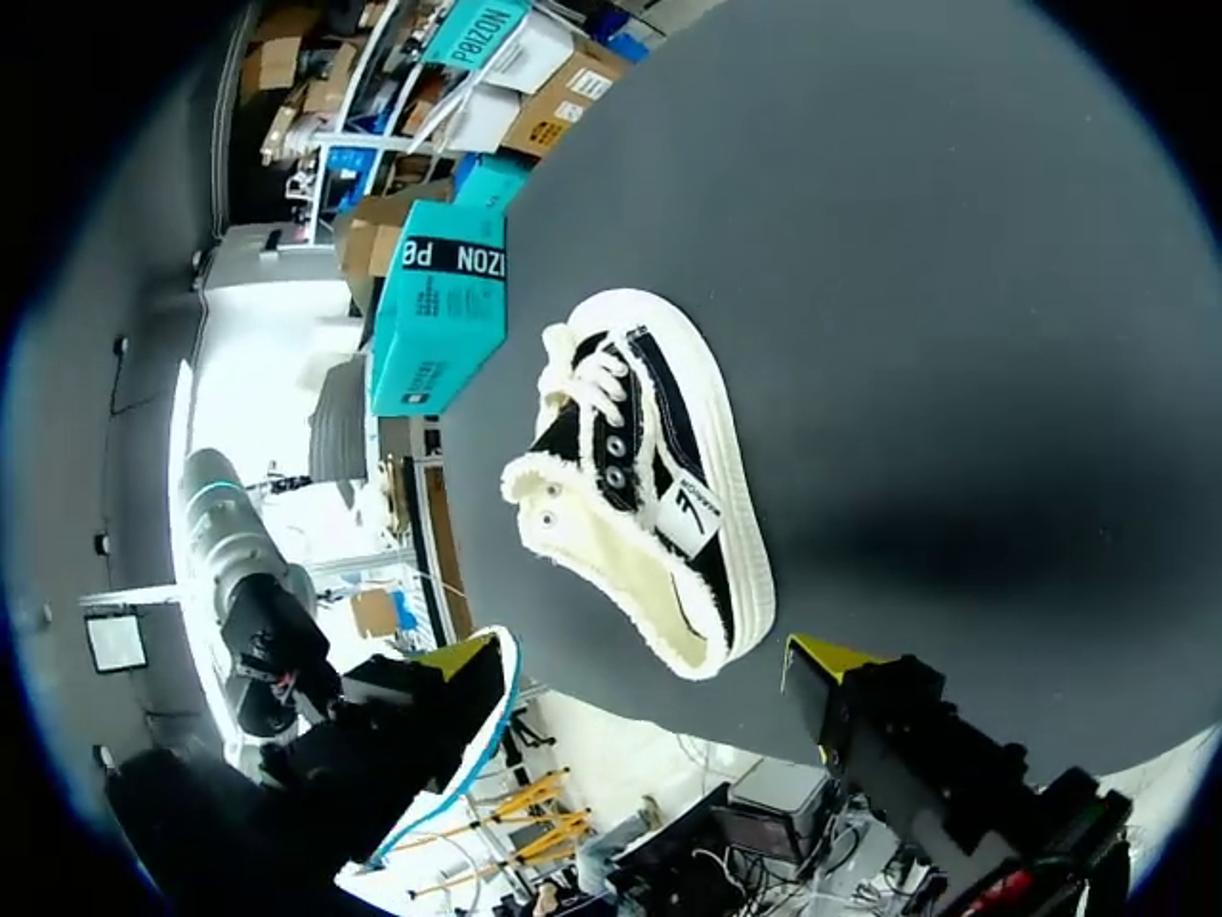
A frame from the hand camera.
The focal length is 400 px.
- Which sits further from the lens, the shoe at (631,495) or the teal box at (440,323)?
= teal box
- Let's figure out how wide the shoe at (631,495) is. Give it in m. Leave out the unit.
= 0.138
